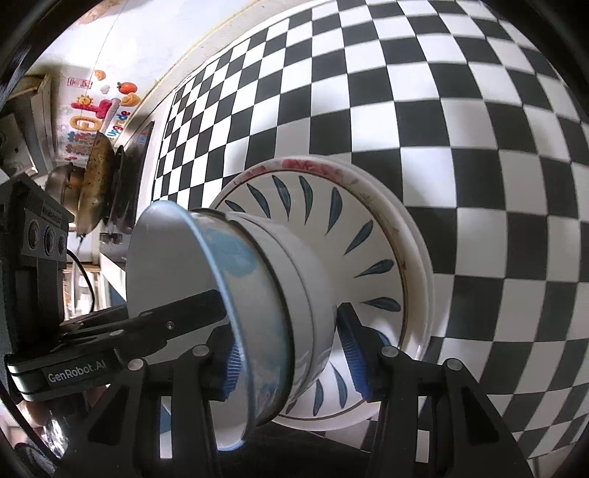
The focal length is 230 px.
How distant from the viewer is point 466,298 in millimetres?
114

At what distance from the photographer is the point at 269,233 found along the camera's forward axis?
102 millimetres

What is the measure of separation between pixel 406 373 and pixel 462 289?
9.0cm

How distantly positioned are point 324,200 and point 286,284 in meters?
0.07

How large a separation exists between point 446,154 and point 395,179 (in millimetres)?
45

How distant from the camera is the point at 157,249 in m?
0.13

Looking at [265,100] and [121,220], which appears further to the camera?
[121,220]

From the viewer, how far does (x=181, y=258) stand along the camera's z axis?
13.8 centimetres

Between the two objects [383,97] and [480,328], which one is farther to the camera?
[383,97]

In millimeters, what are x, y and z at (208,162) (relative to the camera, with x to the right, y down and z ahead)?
(-108, -113, 267)

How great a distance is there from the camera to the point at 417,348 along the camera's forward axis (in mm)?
101

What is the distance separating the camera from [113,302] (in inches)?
31.24

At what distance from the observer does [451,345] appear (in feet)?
0.38

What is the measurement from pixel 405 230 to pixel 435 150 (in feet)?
0.24

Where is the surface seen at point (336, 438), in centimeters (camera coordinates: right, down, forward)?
(4.3, 18.3, 16.0)

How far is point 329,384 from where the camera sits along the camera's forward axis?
0.446 feet

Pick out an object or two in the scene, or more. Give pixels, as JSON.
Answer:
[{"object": "round metal pot", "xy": [64, 184]}, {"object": "worn metal pan", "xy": [94, 184]}]

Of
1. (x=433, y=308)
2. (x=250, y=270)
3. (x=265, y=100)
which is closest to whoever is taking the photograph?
(x=250, y=270)
